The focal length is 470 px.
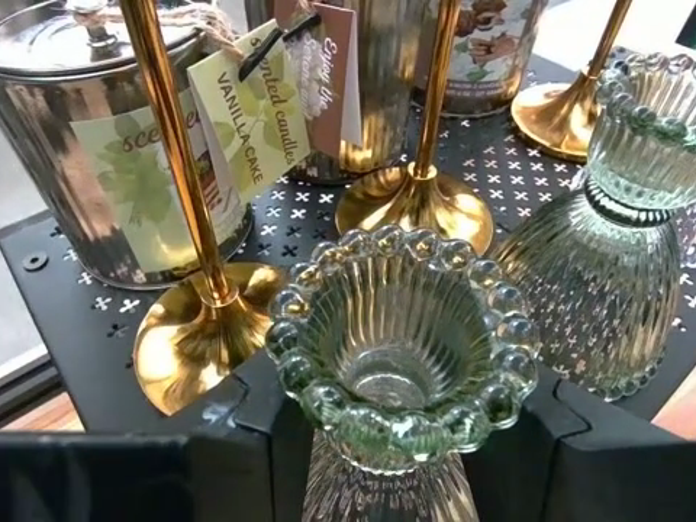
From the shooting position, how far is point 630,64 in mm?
117

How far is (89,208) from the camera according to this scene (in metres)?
0.142

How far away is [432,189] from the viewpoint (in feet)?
0.646

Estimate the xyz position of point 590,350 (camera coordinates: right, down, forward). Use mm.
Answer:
(74, 27, 145)

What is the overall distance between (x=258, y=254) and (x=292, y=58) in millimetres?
77

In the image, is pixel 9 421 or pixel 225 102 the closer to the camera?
pixel 225 102

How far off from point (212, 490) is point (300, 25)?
0.146 m

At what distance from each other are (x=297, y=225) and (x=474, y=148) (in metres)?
0.105

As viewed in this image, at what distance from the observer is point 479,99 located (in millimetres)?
253

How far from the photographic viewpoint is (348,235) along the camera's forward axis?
0.075 meters

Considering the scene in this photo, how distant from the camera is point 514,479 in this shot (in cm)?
7.1

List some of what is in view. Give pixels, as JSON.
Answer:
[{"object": "ribbed glass holder", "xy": [399, 361]}]

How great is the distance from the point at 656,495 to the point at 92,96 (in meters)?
0.134

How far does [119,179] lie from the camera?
13.5cm

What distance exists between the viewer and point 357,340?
8.2 cm

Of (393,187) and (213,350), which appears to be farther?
(393,187)

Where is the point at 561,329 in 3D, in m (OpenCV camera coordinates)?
(0.065, 0.021, 0.145)

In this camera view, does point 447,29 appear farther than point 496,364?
Yes
